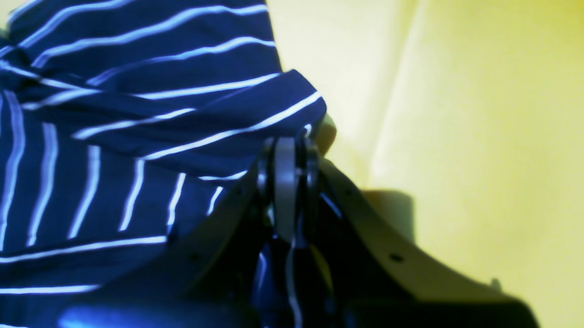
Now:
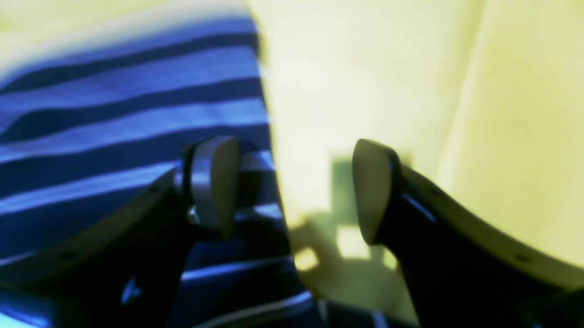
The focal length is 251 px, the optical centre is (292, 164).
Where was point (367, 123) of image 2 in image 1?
hidden
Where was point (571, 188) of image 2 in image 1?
[457, 254]
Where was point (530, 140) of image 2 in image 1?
[419, 212]
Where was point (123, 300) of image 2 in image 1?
on the gripper
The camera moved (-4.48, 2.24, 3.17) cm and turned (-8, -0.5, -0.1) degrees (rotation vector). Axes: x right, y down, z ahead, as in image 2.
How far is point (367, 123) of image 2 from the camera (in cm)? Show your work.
Match in image 1: hidden, so can't triangulate
Depth ≈ 13.5 cm
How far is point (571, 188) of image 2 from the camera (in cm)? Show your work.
Match in image 1: (457, 254)
Lens distortion: too large to triangulate
Depth ≈ 13.3 cm
